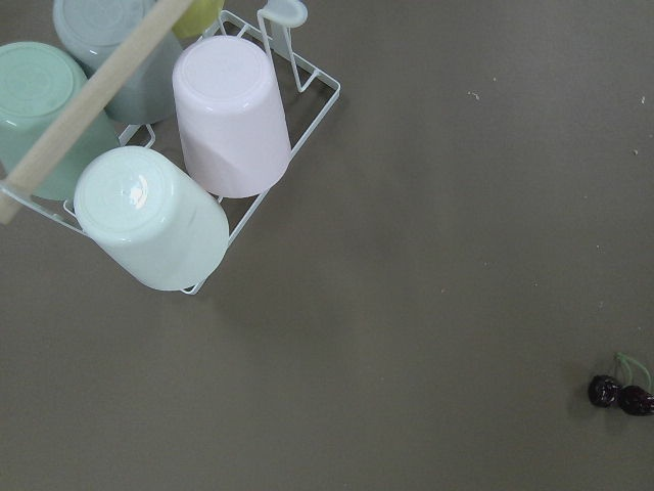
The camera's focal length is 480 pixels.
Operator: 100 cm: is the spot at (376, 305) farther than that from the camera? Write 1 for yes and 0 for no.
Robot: 0
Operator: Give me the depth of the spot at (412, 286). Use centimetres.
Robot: It's about 41.0 cm away.
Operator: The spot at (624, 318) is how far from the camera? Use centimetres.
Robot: It's about 41.7 cm away.
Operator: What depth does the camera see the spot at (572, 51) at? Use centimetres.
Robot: About 45.9 cm.
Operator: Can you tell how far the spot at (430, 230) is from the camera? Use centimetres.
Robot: That's 42.0 cm.
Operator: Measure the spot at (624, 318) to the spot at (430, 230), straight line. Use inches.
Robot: Approximately 7.4 in.
